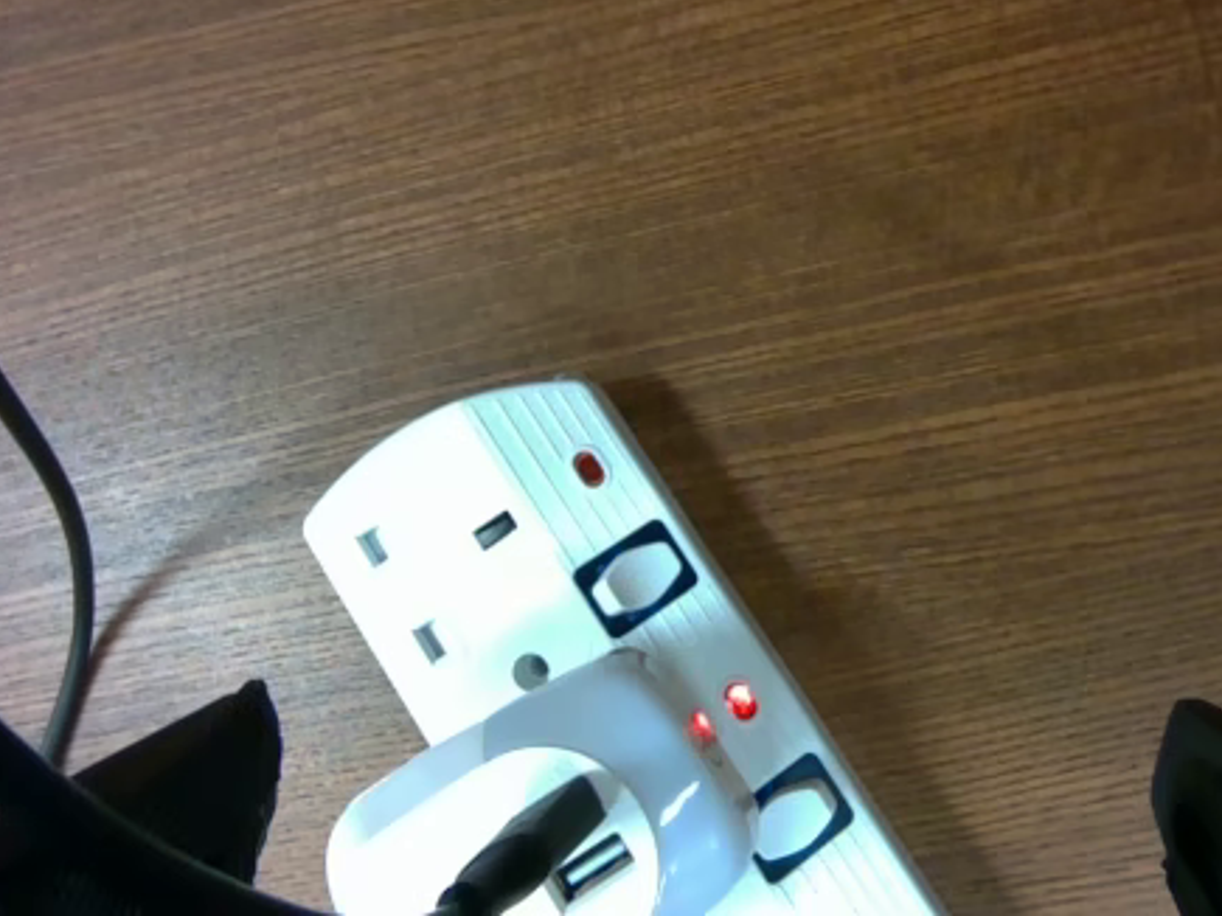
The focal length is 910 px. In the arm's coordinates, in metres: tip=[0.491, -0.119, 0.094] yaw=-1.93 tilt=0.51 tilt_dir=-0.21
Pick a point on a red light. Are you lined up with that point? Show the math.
Red light: at (743, 703)
Spot straight below the gripper: (757, 616)
Gap right in the image ≈ -0.003 m
Gap up in the image ≈ -0.016 m
Image right, in the arm's axes = (cos(yaw), sin(yaw)) = (cos(-1.93), sin(-1.93)) = (-0.352, -0.936)
Image up, in the arm's axes = (-sin(yaw), cos(yaw)) = (0.936, -0.352)
Move = gap right * image right + gap up * image up = -0.003 * (-0.352, -0.936) + (-0.016) * (0.936, -0.352) = (-0.014, 0.008) m
Goal = tip + move = (0.491, -0.119) + (-0.014, 0.008) = (0.477, -0.111) m
Length of the move = sqrt((-0.014)^2 + 0.008^2) = 0.016 m
Lined up (within 0.02 m)? 0.016 < 0.02, so yes
